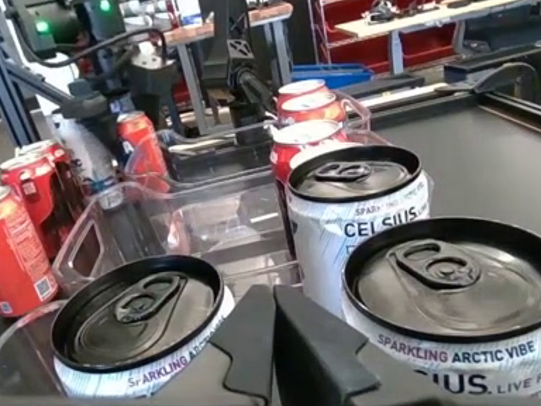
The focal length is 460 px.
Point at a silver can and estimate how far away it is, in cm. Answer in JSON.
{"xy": [359, 188], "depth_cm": 17.5}
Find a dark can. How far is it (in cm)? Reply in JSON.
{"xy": [462, 302], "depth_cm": 10.9}
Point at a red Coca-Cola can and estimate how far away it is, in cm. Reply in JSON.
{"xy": [306, 86], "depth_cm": 46.6}
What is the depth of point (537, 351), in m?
0.097
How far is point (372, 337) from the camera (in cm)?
10.9
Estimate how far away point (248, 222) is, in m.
0.526
